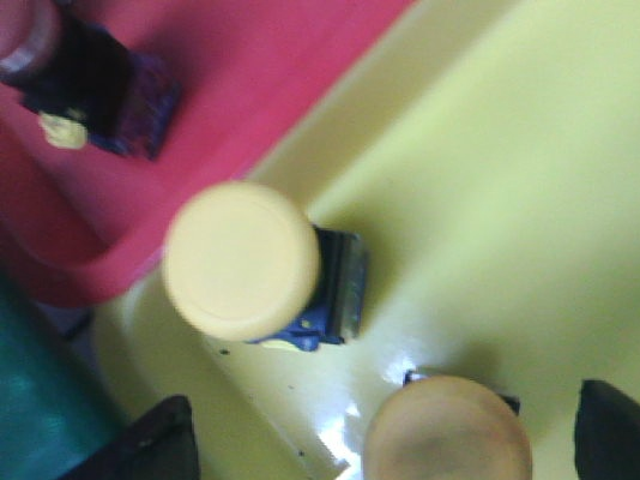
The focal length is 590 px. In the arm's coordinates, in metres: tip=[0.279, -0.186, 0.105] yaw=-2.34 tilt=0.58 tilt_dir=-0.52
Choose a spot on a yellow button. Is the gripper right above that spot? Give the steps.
Yellow button: pixel (241, 264)
Spot straight below the gripper: (406, 431)
Gap right in the image ~ -0.038 m
Gap up in the image ~ 0.039 m
Image right, in the arm's axes = (cos(yaw), sin(yaw)) = (cos(-2.34), sin(-2.34)) = (-0.696, -0.718)
Image up, in the arm's axes = (-sin(yaw), cos(yaw)) = (0.718, -0.696)
Move = gap right * image right + gap up * image up = -0.038 * (-0.696, -0.718) + 0.039 * (0.718, -0.696) = (0.054, 0.000) m
Goal = tip + move = (0.279, -0.186) + (0.054, 0.000) = (0.333, -0.186) m
Length of the move = sqrt(0.054**2 + 0.000**2) = 0.054 m
Lined up (within 0.02 m)? 0.054 >= 0.02, so no
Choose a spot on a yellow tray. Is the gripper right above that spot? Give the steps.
Yellow tray: pixel (547, 167)
Spot straight below the gripper: (406, 431)
Gap right in the image ~ 0.042 m
Gap up in the image ~ 0.086 m
Image right, in the arm's axes = (cos(yaw), sin(yaw)) = (cos(-2.34), sin(-2.34)) = (-0.696, -0.718)
Image up, in the arm's axes = (-sin(yaw), cos(yaw)) = (0.718, -0.696)
Move = gap right * image right + gap up * image up = 0.042 * (-0.696, -0.718) + 0.086 * (0.718, -0.696) = (0.033, -0.090) m
Goal = tip + move = (0.279, -0.186) + (0.033, -0.090) = (0.312, -0.276) m
Length of the move = sqrt(0.033**2 + (-0.090)**2) = 0.096 m
Lined up (within 0.02 m)? 0.096 >= 0.02, so no
